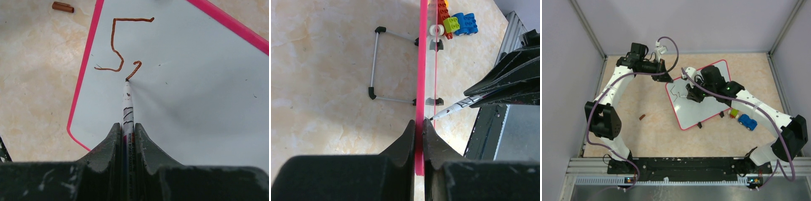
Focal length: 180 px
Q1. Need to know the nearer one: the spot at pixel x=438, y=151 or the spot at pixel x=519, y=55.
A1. spot at pixel x=438, y=151

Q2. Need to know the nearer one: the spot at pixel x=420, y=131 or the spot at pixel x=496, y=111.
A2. spot at pixel x=420, y=131

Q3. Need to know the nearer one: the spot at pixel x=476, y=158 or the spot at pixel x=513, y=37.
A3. spot at pixel x=476, y=158

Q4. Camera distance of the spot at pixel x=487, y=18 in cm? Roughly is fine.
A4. 60

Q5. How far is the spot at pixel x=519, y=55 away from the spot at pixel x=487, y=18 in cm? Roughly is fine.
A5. 50

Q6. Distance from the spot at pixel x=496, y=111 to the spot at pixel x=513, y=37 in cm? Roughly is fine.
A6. 33

